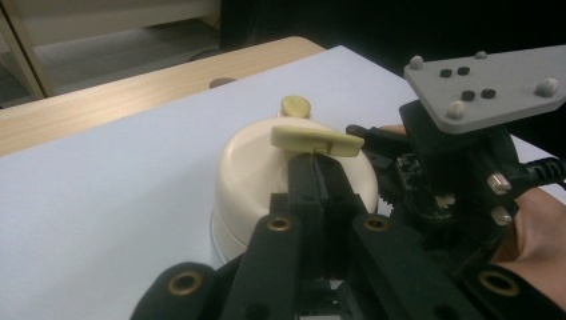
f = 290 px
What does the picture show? A black gripper reaches the pale yellow piece on top of a round cream object on a white surface, with a person's hand at the right.
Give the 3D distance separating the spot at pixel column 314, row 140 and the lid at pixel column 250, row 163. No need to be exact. 38 mm
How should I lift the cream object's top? Grip the raised piece on top firmly and lift straight up slowly, keeping it level.
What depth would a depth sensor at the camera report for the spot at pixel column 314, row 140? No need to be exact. 101 mm
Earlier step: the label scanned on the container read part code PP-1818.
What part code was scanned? PP-1818
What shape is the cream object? It is round, with a domed top.
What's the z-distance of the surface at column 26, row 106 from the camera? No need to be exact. 323 mm
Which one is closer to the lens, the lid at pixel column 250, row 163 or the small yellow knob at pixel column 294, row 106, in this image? The lid
